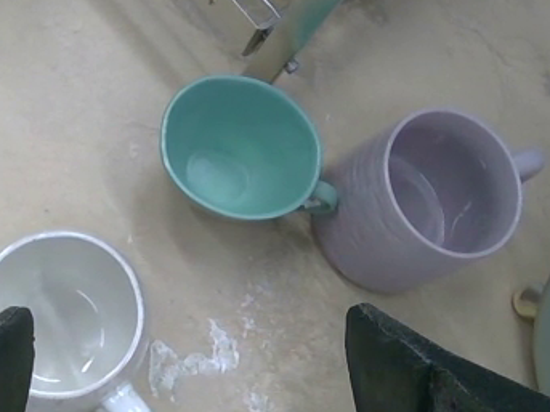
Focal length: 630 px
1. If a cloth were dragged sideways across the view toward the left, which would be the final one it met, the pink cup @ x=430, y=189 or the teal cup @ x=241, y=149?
the teal cup
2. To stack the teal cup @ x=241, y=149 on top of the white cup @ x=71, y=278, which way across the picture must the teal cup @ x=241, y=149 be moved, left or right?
left
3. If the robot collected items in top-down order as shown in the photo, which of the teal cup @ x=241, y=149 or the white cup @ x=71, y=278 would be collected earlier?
the teal cup
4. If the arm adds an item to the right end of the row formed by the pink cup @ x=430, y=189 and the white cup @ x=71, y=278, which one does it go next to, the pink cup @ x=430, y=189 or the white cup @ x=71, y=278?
the pink cup
